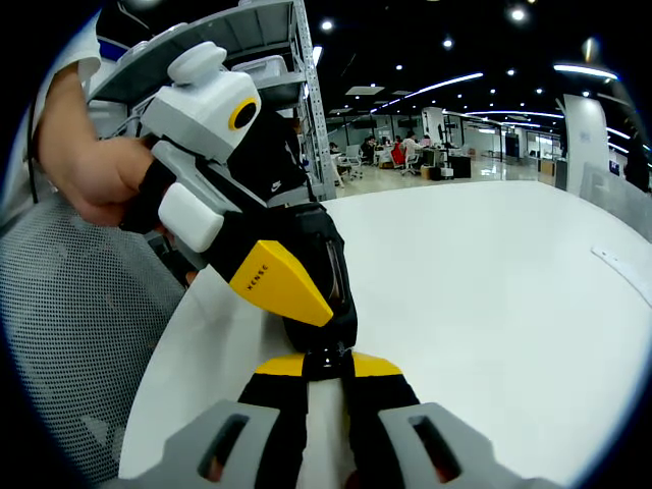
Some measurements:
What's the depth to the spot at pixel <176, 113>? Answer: 7.9 centimetres
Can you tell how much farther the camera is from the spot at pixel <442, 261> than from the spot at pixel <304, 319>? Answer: 11.4 centimetres
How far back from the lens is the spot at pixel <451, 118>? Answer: 461.5 centimetres
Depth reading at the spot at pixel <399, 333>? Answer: 13.8 centimetres
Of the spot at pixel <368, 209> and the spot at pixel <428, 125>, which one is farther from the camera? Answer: the spot at pixel <428, 125>
